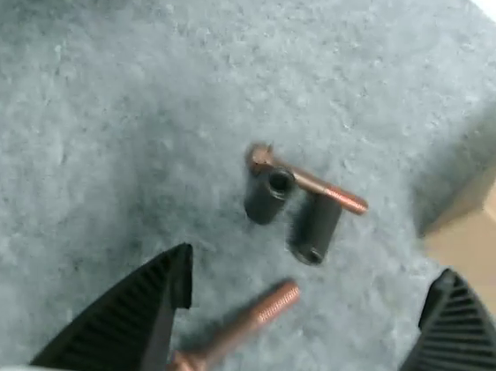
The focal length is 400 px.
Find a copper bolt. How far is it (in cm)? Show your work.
Position in the image: (261, 158)
Opposite edges: (247, 153), (366, 201)
Apparent size = √((366 - 247)² + (201 - 153)²) = 128 px
True size ≈ 7.3 cm
Distance = focal length · true size / apparent size = 400 · 7.3 / 128 = 22.8 cm
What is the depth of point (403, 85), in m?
0.289
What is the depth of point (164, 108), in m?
0.231
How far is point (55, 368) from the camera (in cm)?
7.5
